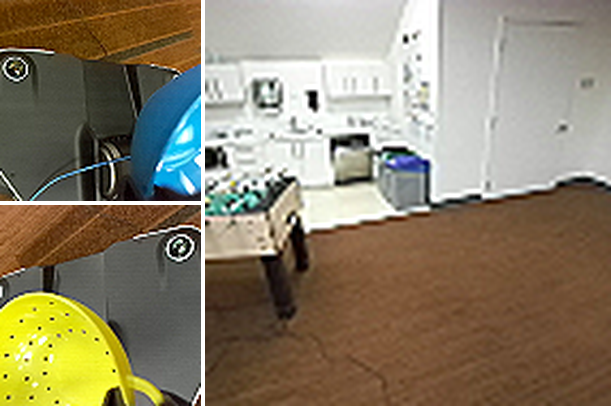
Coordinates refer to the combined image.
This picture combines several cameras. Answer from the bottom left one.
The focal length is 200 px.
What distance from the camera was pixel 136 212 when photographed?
0.75m

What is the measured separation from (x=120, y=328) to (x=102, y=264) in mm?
193

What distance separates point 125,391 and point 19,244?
3.367ft

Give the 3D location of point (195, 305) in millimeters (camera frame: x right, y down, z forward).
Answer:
(185, 0, 392)

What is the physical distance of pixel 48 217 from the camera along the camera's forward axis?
93.6 centimetres

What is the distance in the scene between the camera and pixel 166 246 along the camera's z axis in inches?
17.16

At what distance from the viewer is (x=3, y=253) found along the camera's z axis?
1055mm

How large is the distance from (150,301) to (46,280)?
0.32 meters

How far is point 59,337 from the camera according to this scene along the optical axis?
179 millimetres

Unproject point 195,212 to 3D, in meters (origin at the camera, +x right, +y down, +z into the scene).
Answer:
(0.312, -0.305, 0.661)

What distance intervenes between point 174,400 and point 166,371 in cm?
32.3

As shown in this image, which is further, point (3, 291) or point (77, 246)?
point (77, 246)

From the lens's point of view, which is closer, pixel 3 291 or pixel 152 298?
pixel 152 298

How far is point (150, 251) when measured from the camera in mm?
453

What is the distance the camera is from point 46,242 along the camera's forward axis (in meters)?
0.94

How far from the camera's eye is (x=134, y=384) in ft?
0.47

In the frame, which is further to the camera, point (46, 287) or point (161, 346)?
point (46, 287)
